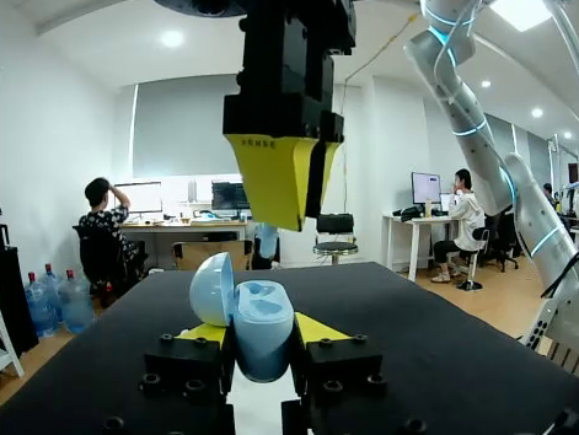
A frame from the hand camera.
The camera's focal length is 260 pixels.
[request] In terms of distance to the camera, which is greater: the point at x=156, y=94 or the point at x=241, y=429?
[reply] the point at x=156, y=94
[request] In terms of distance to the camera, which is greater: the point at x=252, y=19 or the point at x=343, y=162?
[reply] the point at x=343, y=162
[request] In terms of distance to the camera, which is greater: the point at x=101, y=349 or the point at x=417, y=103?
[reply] the point at x=417, y=103
